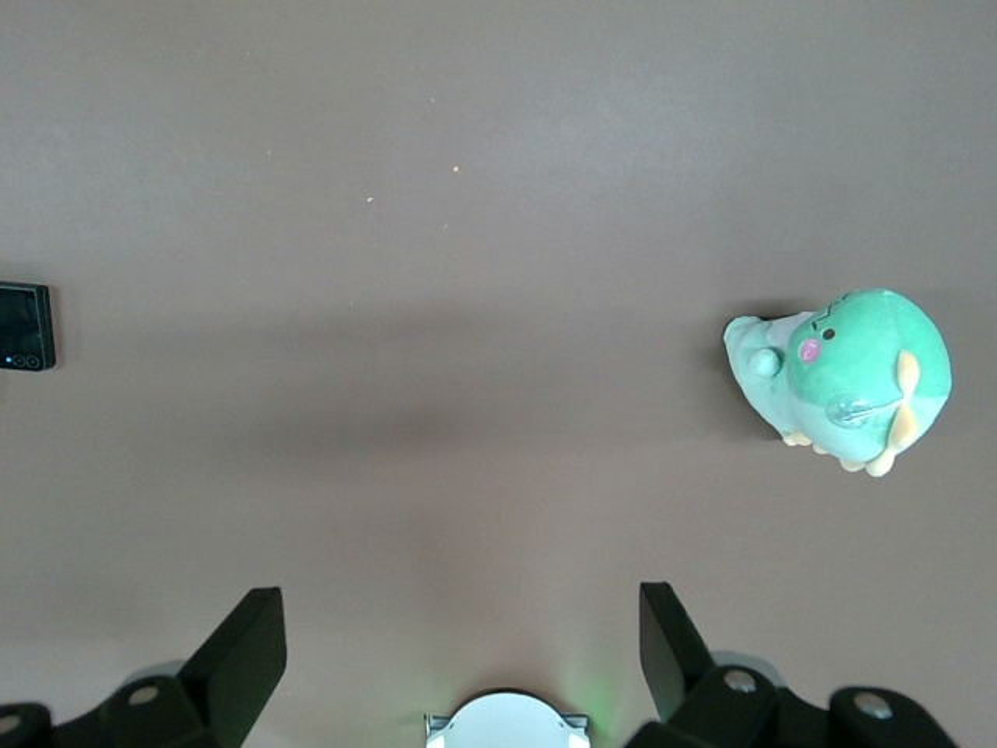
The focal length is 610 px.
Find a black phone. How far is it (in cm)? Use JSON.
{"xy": [25, 307], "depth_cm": 56.4}
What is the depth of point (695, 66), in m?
0.51
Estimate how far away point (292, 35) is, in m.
0.51
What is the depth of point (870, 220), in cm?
54.1
